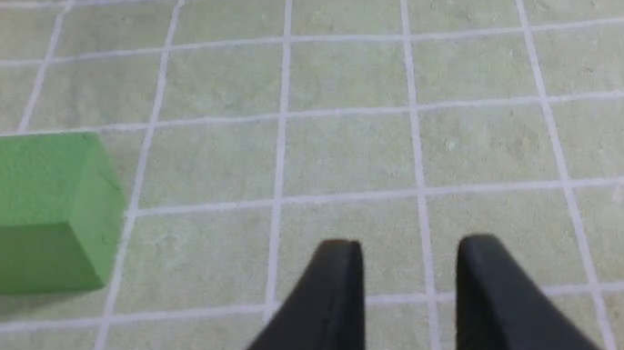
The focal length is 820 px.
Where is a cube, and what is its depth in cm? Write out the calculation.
Pixel: (43, 201)
Endpoints: (35, 135), (42, 291)
Size in pixels = √((42 - 35)² + (291 - 135)²) = 156 px
Physical size ≈ 4.7 cm
Depth = focal length × physical size / size in pixels = 820 × 4.7 / 156 = 24.7 cm
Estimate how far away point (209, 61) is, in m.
0.329
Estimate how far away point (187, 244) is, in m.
0.264
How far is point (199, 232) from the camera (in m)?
0.267
